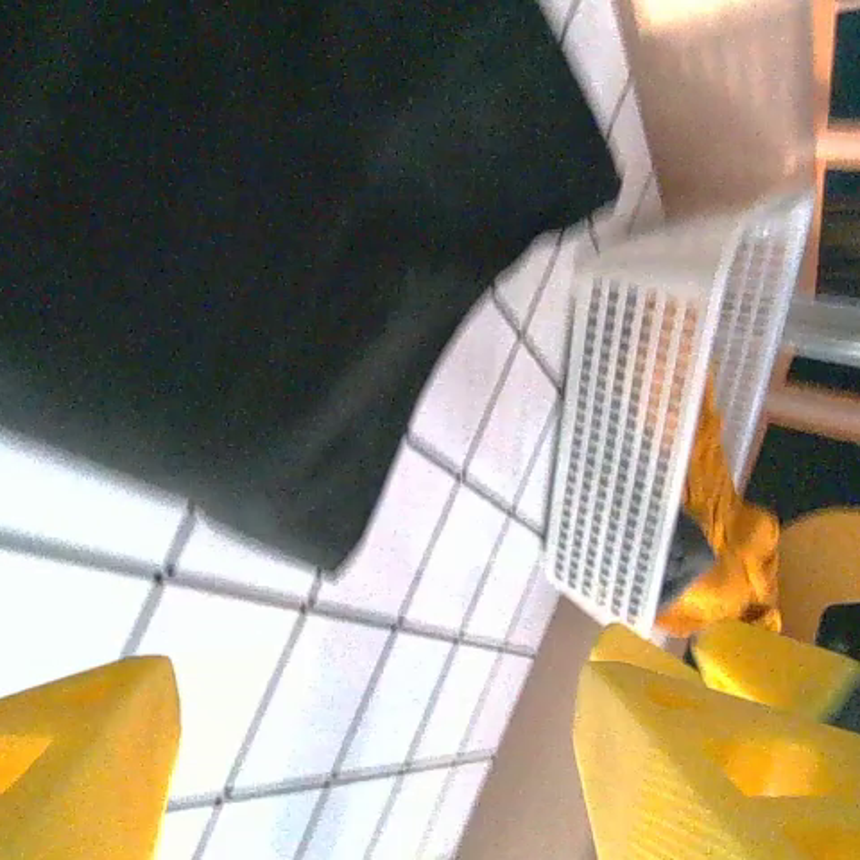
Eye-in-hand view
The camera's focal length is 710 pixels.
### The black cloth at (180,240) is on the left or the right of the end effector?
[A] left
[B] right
A

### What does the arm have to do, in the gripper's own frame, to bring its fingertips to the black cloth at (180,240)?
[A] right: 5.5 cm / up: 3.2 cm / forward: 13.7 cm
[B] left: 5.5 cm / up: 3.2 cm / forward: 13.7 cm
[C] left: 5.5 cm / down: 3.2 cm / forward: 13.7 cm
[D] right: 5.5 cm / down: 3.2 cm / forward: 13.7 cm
B

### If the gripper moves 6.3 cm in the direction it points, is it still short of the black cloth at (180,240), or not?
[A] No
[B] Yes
B

